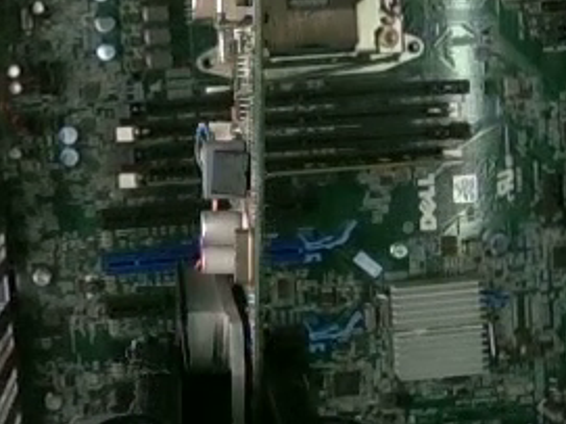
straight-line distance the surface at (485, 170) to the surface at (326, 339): 11 cm.
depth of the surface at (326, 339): 38 cm.
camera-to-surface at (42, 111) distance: 36 cm.
